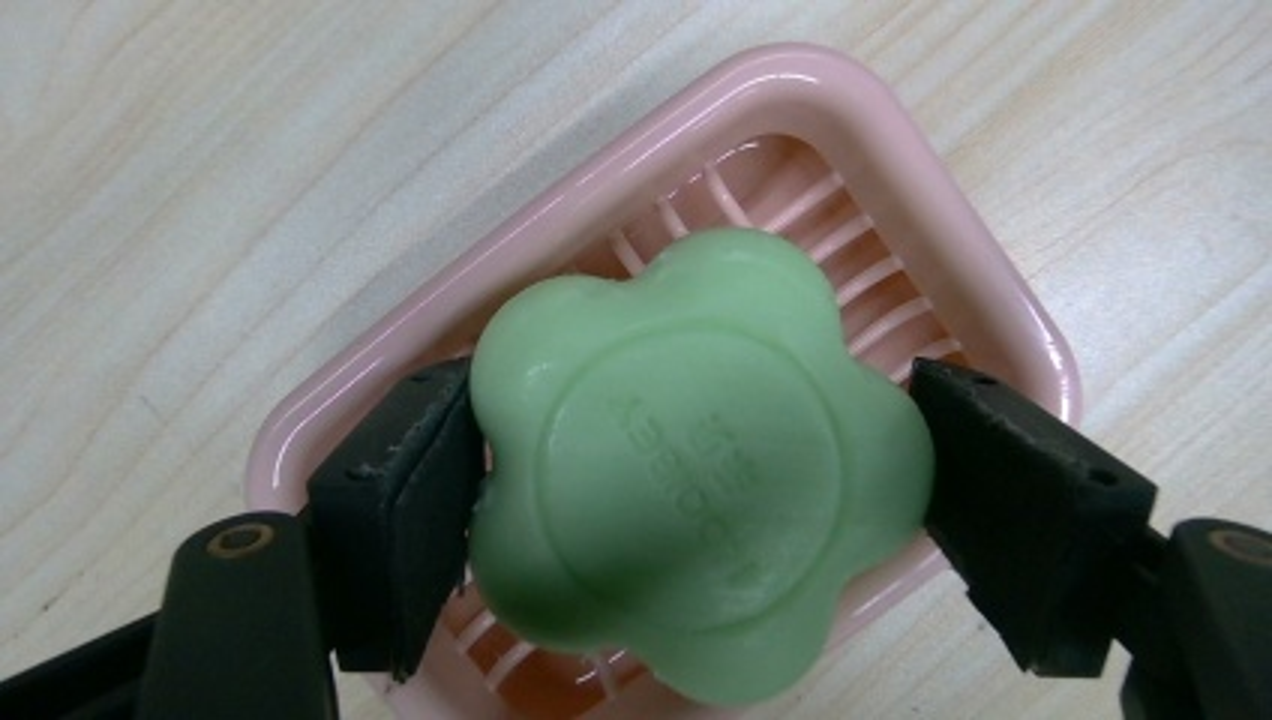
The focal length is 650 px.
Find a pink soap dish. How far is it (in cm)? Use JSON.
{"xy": [784, 151], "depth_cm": 11.9}
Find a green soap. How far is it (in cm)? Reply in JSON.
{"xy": [709, 484], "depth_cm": 7.0}
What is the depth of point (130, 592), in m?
0.136
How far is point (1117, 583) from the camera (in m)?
0.067
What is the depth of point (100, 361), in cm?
13.2
